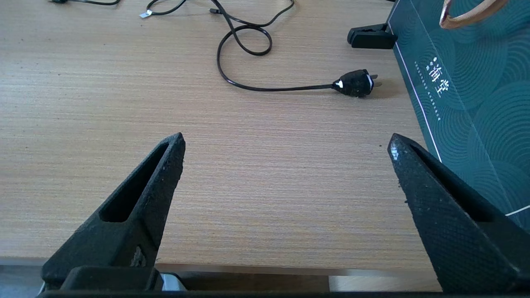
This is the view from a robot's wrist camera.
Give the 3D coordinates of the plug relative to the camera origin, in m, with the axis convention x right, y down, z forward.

(0.114, -0.085, 0.345)

